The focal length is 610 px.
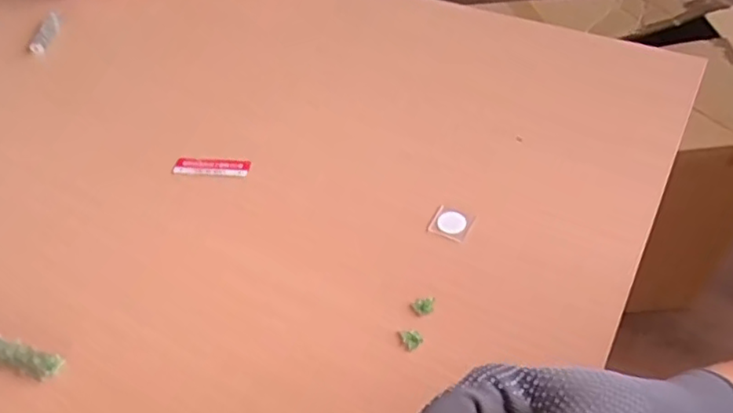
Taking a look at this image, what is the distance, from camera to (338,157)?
0.565m

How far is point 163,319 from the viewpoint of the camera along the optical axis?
451mm

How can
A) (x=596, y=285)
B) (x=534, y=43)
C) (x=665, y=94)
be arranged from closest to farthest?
(x=596, y=285) → (x=665, y=94) → (x=534, y=43)

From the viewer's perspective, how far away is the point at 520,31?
65.0 centimetres

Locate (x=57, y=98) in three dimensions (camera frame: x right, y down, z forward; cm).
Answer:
(-32.4, -11.3, 64.1)

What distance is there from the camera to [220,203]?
1.717ft

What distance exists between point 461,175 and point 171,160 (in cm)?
26.6

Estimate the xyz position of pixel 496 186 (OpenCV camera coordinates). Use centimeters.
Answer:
(11.2, -1.7, 52.3)

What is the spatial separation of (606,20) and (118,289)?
0.981m

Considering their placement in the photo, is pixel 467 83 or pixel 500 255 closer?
pixel 500 255

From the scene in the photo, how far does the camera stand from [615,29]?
1.100 m

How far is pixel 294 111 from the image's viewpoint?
61.1 cm

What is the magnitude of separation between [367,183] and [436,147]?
76 mm

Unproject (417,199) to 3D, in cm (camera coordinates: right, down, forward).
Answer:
(4.3, -0.6, 52.2)

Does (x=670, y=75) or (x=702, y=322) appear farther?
(x=702, y=322)

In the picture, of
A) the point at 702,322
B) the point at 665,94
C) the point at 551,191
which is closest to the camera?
the point at 551,191

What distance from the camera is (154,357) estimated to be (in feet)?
1.419

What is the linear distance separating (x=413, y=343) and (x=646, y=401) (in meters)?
0.206

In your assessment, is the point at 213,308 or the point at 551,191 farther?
the point at 551,191

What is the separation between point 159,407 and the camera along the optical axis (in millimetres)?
408

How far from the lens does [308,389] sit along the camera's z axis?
16.12 inches

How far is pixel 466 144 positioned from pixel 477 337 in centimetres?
20.5

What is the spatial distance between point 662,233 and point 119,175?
104.7cm
